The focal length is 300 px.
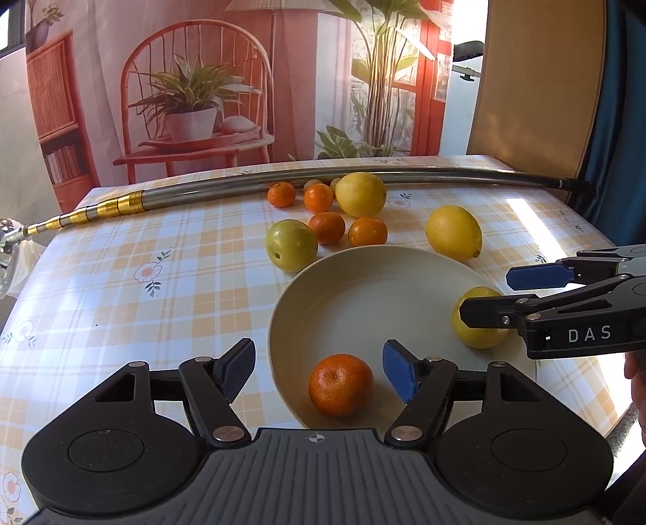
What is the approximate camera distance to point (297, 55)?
23.66 inches

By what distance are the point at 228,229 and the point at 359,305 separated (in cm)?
17.7

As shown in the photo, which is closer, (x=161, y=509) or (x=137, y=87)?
(x=161, y=509)

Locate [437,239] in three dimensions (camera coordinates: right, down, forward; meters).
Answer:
(0.119, -0.033, 0.283)

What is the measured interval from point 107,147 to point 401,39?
83.9 centimetres

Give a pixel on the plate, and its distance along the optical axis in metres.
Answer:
(363,299), 0.248 metres

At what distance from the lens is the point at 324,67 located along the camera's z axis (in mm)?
632

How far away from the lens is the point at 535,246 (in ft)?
1.059

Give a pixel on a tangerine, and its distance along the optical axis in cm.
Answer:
(341,385), 15.5 cm

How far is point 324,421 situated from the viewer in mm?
165

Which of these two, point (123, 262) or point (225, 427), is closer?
point (225, 427)

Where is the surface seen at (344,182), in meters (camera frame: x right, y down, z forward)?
(0.031, -0.102, 0.329)

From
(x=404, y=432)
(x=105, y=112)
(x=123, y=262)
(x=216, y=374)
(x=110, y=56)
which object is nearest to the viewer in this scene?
(x=404, y=432)

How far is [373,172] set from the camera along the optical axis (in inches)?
16.12

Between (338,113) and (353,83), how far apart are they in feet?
0.308

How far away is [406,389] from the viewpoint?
0.103 metres

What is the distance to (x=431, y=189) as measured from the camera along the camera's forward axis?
0.429 meters

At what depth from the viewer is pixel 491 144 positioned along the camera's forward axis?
63.0cm

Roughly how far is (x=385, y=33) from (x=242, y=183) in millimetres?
596
